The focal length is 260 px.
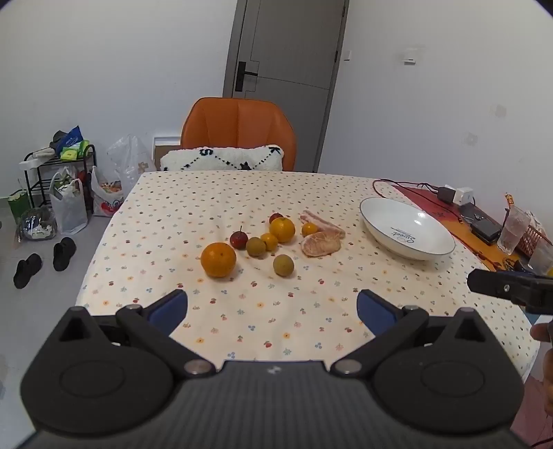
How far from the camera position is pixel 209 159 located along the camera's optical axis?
34.38 inches

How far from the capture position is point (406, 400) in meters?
0.042

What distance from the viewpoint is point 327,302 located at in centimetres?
30.2

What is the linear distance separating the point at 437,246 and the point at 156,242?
50.5 centimetres

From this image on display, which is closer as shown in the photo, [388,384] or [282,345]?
[388,384]

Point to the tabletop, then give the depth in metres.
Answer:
[242, 193], 0.533 metres

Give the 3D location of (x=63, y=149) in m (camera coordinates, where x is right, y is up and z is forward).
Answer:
(-1.549, 0.597, 1.342)

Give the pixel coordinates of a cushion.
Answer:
(221, 159)

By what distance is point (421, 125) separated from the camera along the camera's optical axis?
1108 mm

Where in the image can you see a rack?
[43,183]

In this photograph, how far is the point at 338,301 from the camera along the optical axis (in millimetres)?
305

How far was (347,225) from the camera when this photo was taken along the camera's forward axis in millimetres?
479

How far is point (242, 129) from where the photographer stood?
1.033 metres

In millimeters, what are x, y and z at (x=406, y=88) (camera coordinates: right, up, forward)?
(757, 808, 1154)

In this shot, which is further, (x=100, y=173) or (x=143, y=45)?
(x=100, y=173)

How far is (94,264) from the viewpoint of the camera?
11.14 inches

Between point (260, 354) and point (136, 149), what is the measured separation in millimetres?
1737

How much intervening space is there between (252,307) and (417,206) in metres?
0.583

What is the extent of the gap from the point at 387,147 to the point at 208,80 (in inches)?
52.75

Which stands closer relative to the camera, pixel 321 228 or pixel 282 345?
pixel 282 345

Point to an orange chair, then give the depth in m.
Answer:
(238, 128), 1.030 m

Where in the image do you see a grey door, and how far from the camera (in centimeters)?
[290,45], 161.2 centimeters
